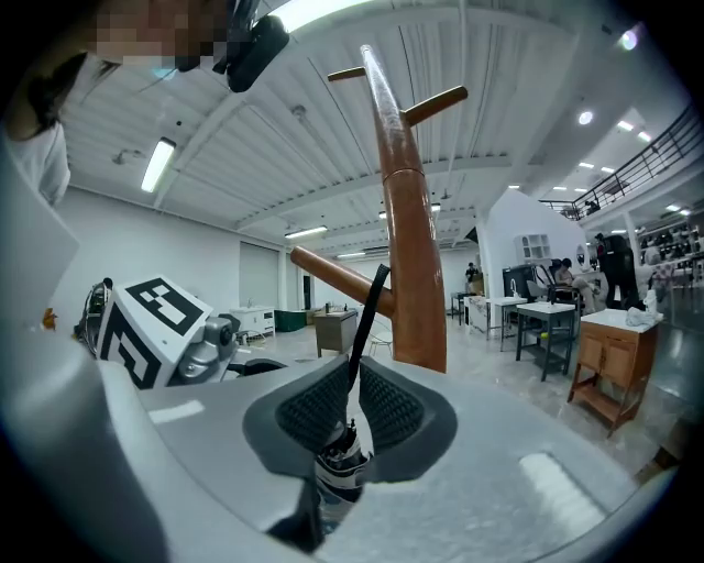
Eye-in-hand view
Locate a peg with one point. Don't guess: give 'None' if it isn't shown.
(x=336, y=280)
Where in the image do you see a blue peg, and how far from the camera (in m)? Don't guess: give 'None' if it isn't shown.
None
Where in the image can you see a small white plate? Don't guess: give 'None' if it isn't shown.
None
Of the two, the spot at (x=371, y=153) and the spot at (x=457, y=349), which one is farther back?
spot at (x=457, y=349)
